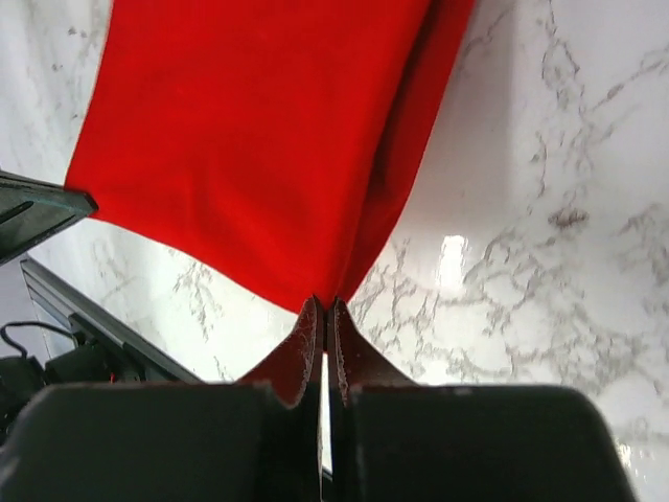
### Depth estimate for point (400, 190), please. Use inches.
7.1 in

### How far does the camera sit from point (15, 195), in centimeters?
25.9 cm

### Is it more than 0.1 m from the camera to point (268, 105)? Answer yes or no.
Yes

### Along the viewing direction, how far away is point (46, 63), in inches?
15.7 in

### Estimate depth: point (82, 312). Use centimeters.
56.9 cm

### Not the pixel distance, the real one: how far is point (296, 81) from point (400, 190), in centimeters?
7.5 cm

